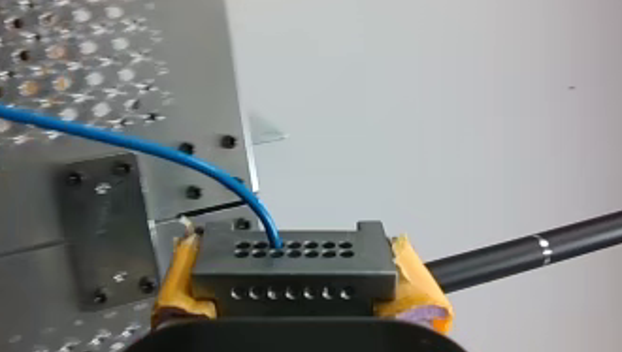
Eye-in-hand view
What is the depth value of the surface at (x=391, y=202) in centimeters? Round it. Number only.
47
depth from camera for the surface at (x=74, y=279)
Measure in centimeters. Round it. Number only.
36
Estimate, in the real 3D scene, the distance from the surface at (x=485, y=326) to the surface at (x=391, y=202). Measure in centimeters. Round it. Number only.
14
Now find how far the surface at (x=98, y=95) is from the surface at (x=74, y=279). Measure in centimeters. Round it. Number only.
12
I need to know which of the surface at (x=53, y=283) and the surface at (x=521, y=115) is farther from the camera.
surface at (x=521, y=115)
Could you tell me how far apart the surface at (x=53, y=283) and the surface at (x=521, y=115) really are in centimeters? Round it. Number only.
40
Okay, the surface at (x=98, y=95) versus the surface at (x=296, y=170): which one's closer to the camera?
surface at (x=98, y=95)
